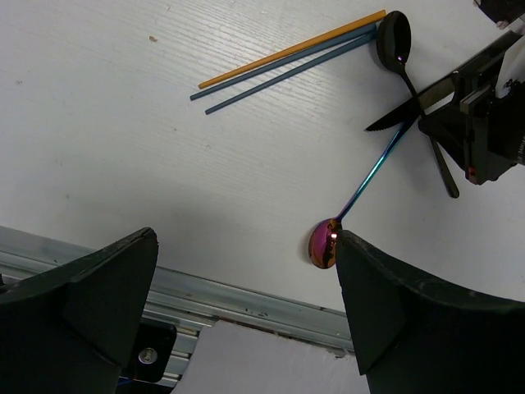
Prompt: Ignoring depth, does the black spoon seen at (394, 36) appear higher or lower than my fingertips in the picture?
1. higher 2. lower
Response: 1

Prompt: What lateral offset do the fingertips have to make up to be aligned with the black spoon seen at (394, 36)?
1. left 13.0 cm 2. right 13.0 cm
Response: 2

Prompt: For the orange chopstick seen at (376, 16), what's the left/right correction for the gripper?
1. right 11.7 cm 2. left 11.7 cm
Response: 1

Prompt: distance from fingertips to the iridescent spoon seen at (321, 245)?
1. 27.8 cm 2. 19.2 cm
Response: 2

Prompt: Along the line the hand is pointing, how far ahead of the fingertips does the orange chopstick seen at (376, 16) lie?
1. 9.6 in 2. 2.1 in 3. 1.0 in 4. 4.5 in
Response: 1

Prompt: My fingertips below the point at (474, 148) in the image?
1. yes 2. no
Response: 1

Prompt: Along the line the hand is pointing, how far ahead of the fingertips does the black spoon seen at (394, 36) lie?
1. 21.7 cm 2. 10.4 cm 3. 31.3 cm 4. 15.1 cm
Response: 1

